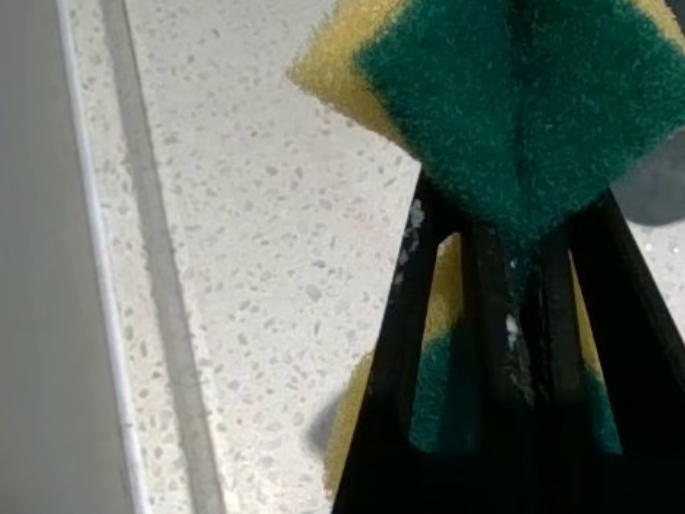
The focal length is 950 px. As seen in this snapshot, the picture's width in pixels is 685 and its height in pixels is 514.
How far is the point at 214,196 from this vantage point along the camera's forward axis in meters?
0.354

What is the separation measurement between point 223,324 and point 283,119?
84 millimetres

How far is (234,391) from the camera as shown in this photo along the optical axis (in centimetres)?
32.4

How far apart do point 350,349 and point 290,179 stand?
2.80 inches

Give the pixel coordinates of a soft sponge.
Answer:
(511,71)

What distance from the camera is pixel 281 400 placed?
32.1cm

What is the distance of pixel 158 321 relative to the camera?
12.77 inches

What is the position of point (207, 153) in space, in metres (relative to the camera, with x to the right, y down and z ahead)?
(-0.050, -0.040, 0.364)

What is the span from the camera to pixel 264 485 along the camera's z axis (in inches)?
12.27

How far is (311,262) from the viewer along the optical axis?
33.9cm

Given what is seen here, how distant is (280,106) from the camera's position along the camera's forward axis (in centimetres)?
36.7

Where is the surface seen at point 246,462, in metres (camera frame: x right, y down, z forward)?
(-0.030, 0.066, 0.315)

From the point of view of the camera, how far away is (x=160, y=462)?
1.002 feet
